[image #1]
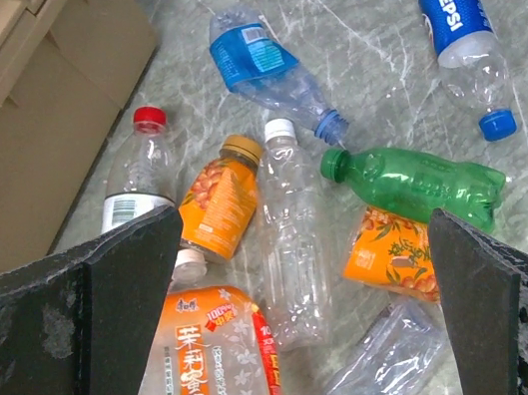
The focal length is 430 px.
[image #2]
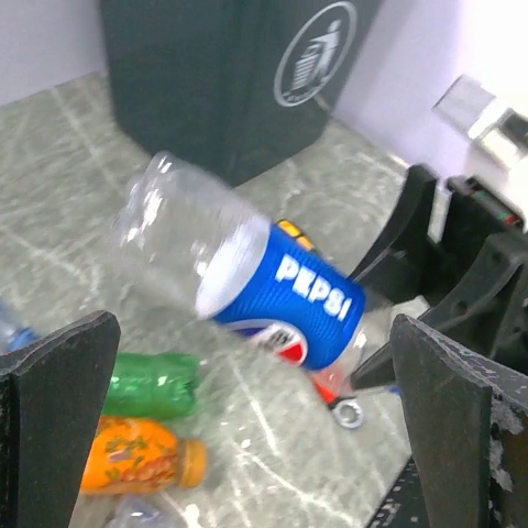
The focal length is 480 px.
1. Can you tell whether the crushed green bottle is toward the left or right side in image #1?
right
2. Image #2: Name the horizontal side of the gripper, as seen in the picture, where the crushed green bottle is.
left
